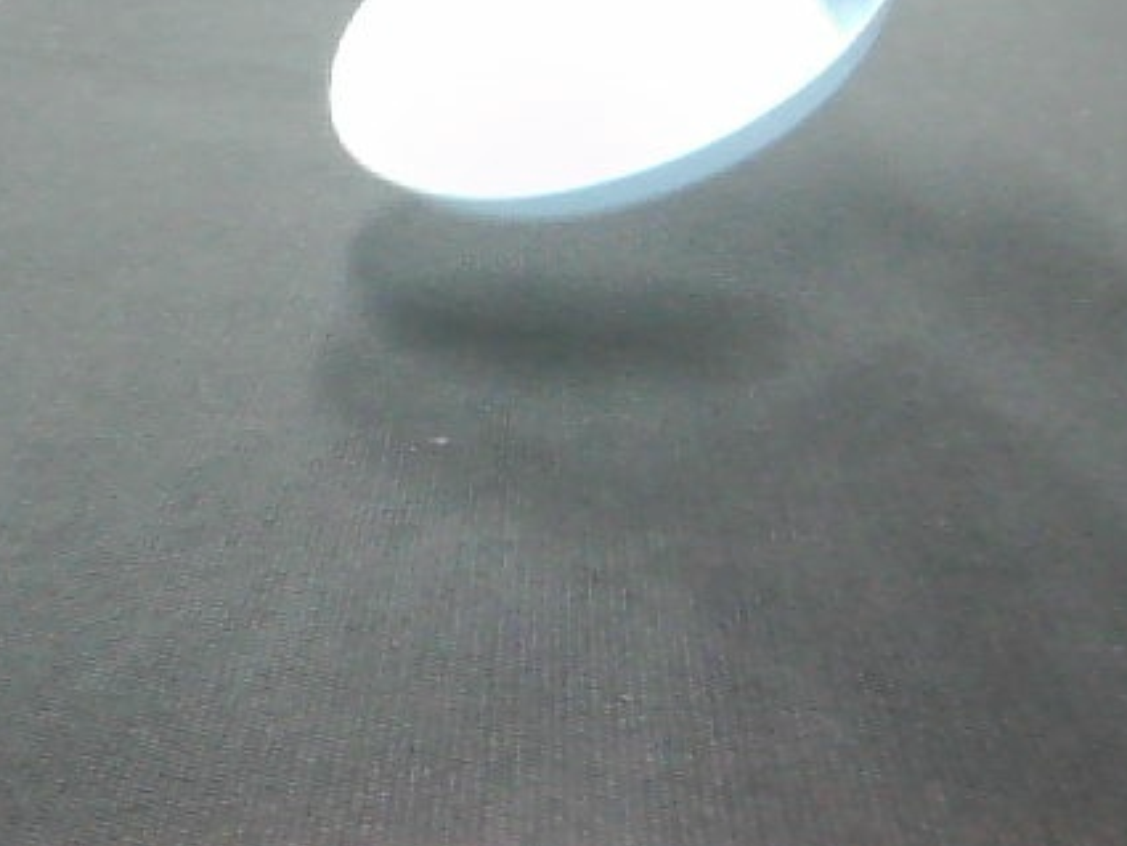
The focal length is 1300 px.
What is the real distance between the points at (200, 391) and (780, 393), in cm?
16.9
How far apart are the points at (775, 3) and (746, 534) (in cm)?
17.2
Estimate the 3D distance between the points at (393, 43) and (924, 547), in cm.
25.3
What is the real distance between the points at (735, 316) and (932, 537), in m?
0.126
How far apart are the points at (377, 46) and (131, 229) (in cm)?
12.9
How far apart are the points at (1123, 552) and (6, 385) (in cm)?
30.7
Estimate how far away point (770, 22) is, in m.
0.394
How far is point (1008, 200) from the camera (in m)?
0.513
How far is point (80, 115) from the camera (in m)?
0.645
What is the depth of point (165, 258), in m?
0.479
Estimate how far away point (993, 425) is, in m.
0.357
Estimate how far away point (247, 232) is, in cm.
50.4
